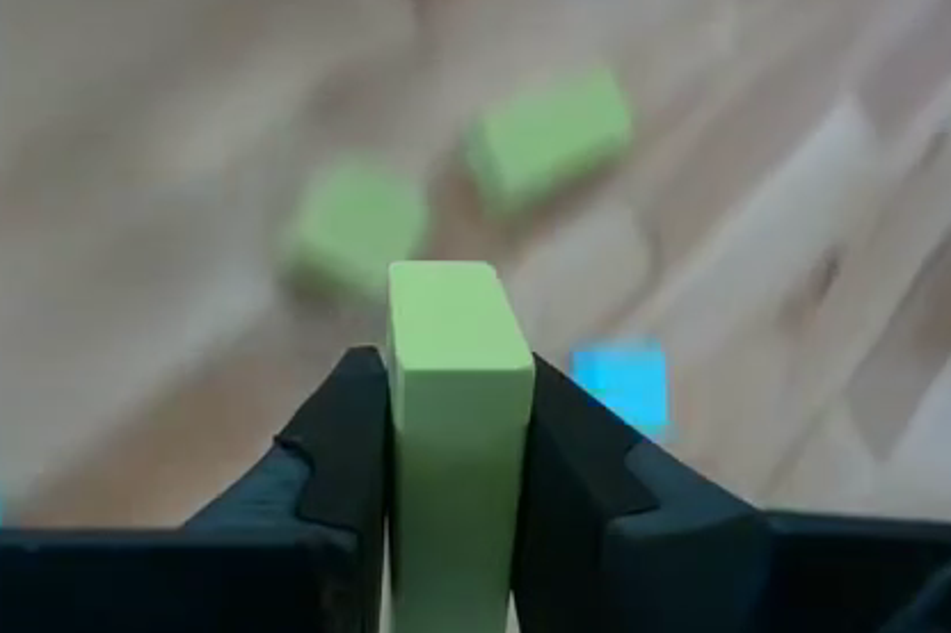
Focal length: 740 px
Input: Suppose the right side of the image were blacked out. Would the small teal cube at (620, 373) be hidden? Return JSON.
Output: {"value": "yes"}
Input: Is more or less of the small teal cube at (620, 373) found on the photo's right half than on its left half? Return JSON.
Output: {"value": "more"}
